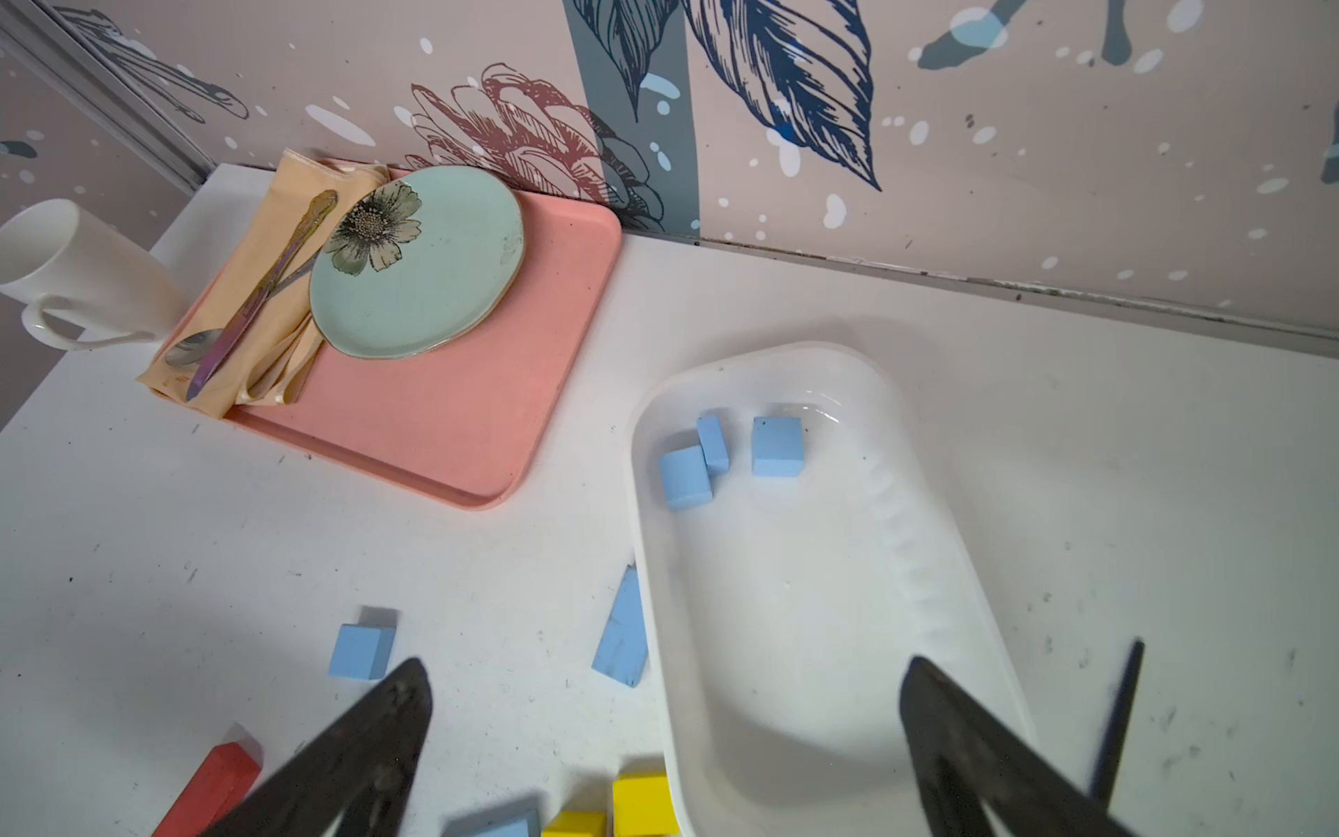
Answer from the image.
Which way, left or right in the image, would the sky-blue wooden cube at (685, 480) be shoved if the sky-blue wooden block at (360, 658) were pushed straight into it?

right

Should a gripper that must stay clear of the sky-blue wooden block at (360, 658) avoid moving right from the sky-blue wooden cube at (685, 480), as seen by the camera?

no

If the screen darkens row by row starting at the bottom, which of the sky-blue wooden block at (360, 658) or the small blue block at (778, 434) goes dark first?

the sky-blue wooden block

